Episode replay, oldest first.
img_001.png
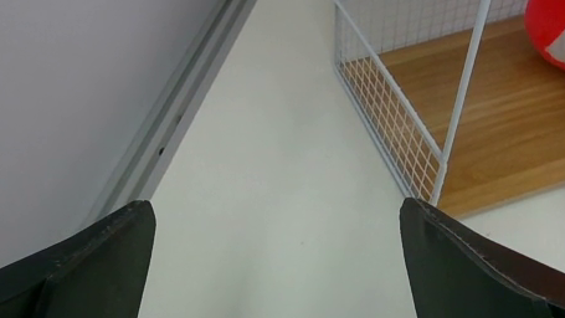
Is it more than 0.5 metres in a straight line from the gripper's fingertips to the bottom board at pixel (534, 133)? Nope.
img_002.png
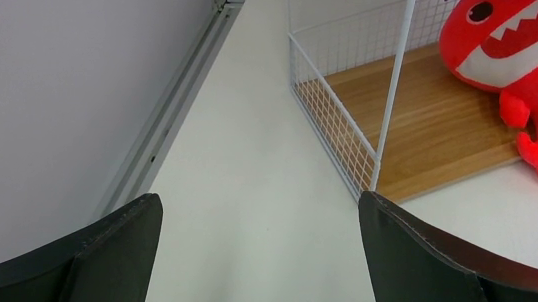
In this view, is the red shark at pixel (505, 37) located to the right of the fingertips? Yep.
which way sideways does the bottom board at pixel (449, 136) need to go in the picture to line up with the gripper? left
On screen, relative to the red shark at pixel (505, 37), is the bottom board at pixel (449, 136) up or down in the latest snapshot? down
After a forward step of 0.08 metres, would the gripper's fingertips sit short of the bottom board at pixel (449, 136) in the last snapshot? Yep.
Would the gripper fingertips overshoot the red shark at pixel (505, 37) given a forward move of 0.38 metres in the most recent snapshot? Yep.
